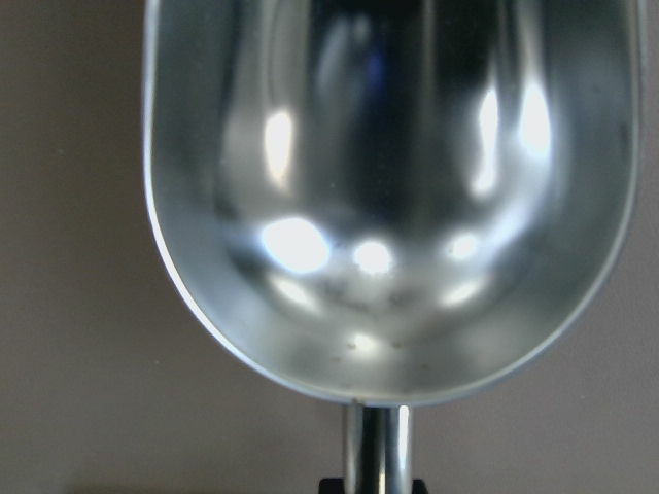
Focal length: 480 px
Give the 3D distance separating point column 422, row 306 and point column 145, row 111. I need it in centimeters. 8.2 centimeters
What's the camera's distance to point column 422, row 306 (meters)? 0.115 meters
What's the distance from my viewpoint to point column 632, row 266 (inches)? 5.6 inches
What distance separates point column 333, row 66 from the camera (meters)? 0.109 meters
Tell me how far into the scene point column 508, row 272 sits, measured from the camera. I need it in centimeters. 11.3 centimeters
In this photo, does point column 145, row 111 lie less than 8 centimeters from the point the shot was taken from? Nope
